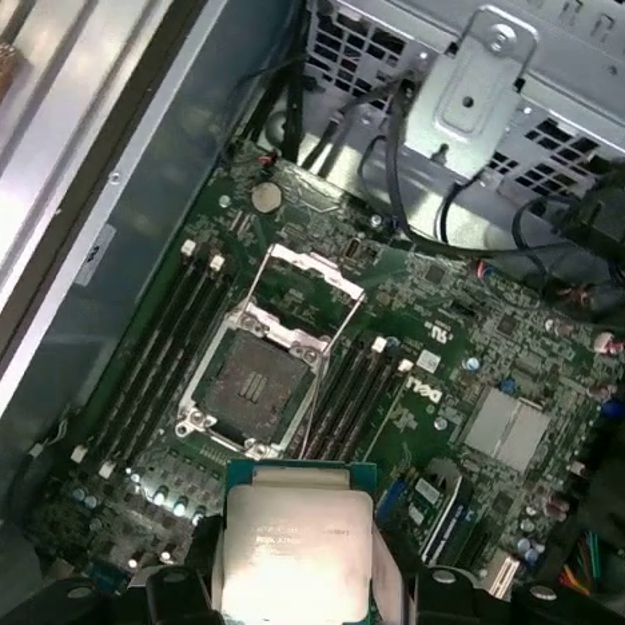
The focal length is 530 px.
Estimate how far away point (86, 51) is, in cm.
37.7
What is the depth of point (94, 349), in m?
0.314
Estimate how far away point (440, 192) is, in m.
0.368
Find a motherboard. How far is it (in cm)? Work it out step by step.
Position in the image: (291, 333)
Edge pixels: (124, 337), (541, 554)
Apparent span = √((541 - 124)² + (554 - 337)²) = 470 px
Real span ≈ 30.6 cm
Distance = focal length · real span / apparent span = 530 · 30.6 / 470 = 34.5 cm
